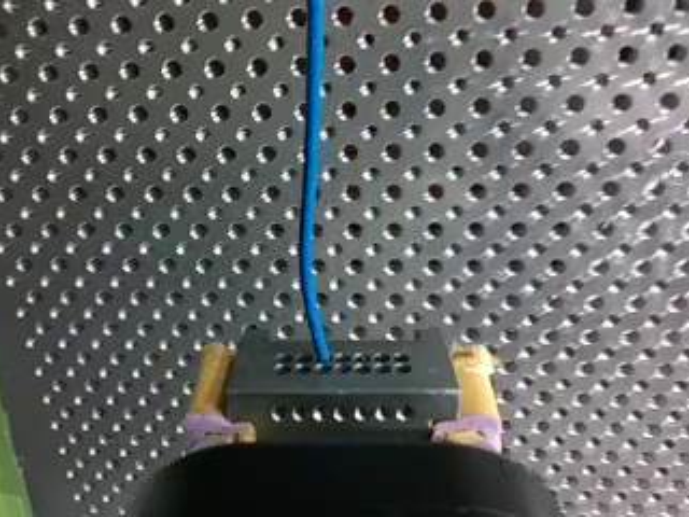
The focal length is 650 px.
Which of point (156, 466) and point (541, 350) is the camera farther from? point (156, 466)
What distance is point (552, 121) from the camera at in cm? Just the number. 29.2
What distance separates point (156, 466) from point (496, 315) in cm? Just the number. 22.9
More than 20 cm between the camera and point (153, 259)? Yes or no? Yes.
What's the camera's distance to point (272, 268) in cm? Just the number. 33.4
